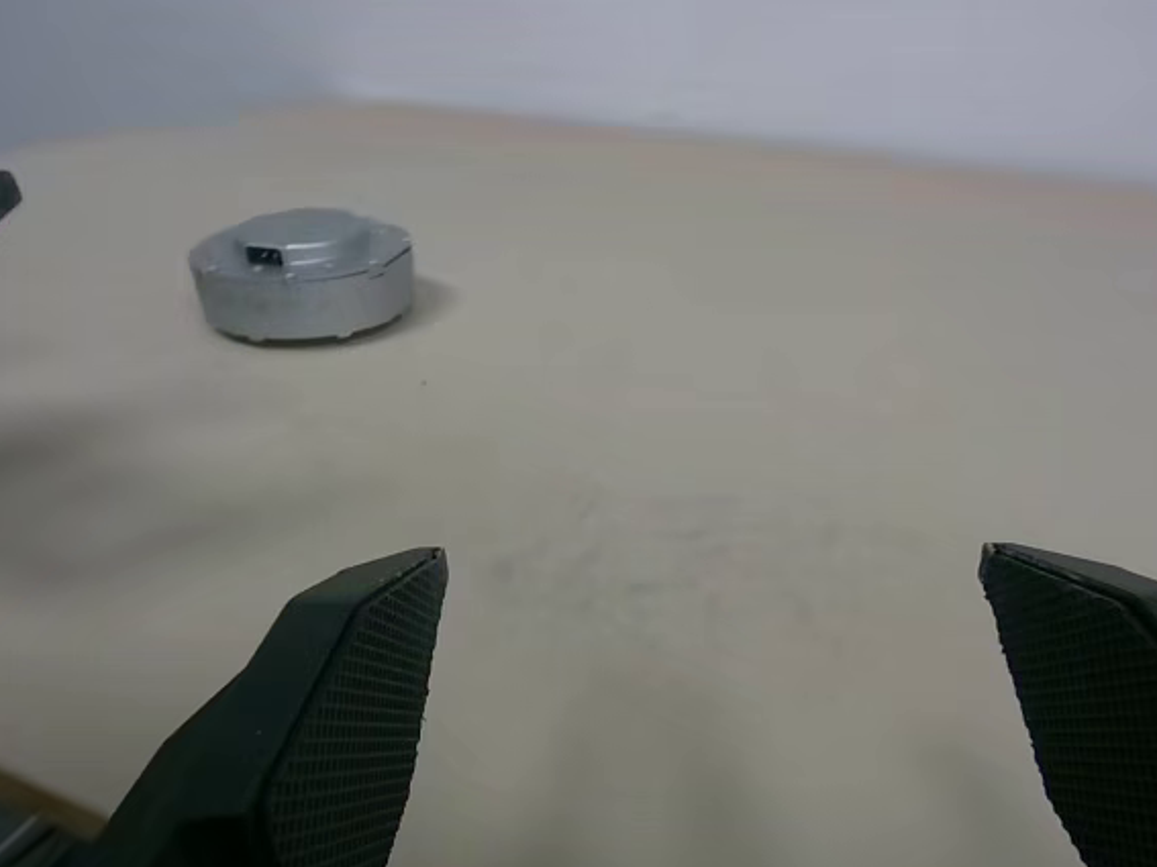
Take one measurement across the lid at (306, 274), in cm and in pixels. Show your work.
Real span ≈ 8.7 cm
Edges: (195, 280), (413, 269)
Span in the image = √((413 - 195)² + (280 - 269)²) = 218 px
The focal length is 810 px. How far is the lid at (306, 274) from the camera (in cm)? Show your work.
Distance = focal length · real span / span in the image = 810 · 8.7 / 218 = 32.3 cm
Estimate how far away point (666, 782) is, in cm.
16.1
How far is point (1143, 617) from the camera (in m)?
0.074
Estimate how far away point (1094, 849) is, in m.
0.080
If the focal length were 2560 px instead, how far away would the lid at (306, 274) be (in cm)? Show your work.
Distance = focal length · real span / span in the image = 2560 · 8.7 / 218 = 102.2 cm
